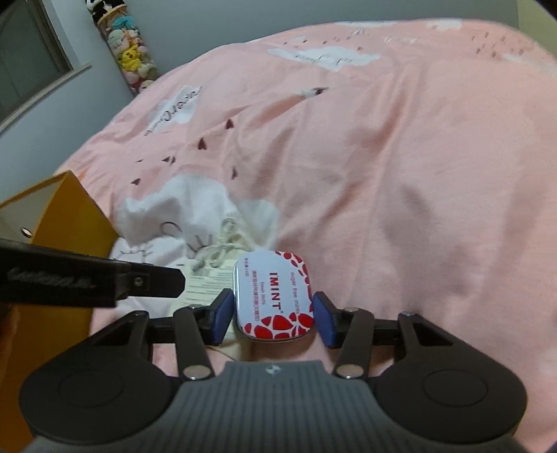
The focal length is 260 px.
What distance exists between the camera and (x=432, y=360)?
0.055m

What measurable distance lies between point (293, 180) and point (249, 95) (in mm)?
262

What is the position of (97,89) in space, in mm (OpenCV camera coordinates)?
(-1299, -1060, 1372)

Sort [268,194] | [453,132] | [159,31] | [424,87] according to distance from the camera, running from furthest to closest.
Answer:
[159,31]
[268,194]
[424,87]
[453,132]

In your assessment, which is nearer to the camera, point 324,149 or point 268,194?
point 324,149

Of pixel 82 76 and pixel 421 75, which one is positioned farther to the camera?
pixel 82 76

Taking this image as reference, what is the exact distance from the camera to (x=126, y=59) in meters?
1.432

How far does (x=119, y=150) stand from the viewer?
48.3 centimetres

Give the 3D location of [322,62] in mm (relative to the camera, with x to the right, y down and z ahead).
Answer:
(96, -348, 443)

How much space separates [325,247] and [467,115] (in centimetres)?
12.3

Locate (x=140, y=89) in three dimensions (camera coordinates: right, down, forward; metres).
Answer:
(-1.088, -1.172, 1.685)

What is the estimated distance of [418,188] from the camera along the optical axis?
0.113 meters

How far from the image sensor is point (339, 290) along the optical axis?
0.152 m

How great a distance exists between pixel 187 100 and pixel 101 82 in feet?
5.626

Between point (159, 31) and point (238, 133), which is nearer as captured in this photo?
point (238, 133)

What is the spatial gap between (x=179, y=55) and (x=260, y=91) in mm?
1853

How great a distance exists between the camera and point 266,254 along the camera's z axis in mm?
147

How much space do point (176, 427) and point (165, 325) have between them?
52mm

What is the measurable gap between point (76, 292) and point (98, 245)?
219 millimetres

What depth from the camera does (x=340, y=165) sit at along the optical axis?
16.7 centimetres

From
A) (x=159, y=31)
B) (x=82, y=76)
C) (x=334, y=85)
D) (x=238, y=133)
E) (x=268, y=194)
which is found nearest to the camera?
(x=268, y=194)

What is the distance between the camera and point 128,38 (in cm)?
132.3

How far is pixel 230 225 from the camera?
221 millimetres
